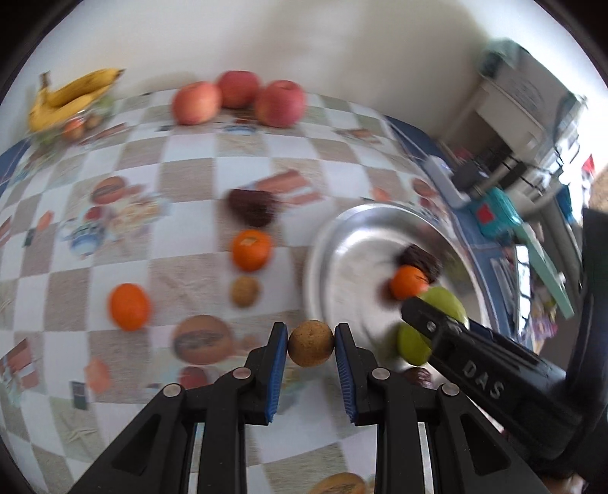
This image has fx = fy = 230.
**A list sorted from nearest to farthest from the camera puts the brown fruit @ (x=311, y=340) before the orange @ (x=252, y=246). Is that order correct or wrong?
[A] correct
[B] wrong**
A

**If a fog effect that thickens with distance were added to this image, which of the orange @ (x=252, y=246) or the brown fruit @ (x=311, y=340) would look more washed out?
[A] the orange
[B] the brown fruit**
A

